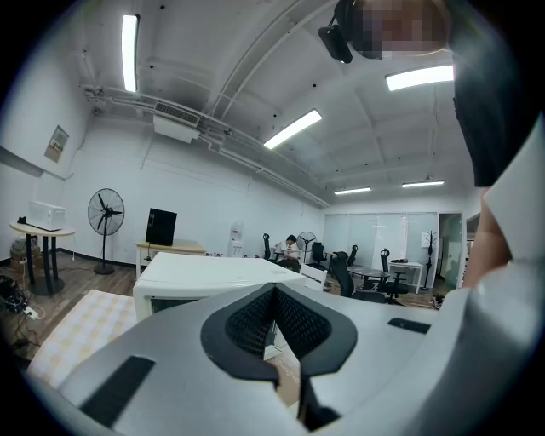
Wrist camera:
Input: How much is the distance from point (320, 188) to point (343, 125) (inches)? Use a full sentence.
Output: As the crow flies, point (320, 188) to point (343, 125) is 116.5 in.
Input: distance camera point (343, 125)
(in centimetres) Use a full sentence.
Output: Measured from the camera, point (343, 125) is 232.3 cm away.
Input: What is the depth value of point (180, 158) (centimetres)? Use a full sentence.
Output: In camera coordinates, point (180, 158) has a depth of 237.6 cm.
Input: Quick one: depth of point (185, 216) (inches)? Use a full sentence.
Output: In this image, the depth of point (185, 216) is roughly 98.3 in.
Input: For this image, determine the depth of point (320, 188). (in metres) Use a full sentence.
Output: The estimated depth of point (320, 188) from the camera is 5.125 m.
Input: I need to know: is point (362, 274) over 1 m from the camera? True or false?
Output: true
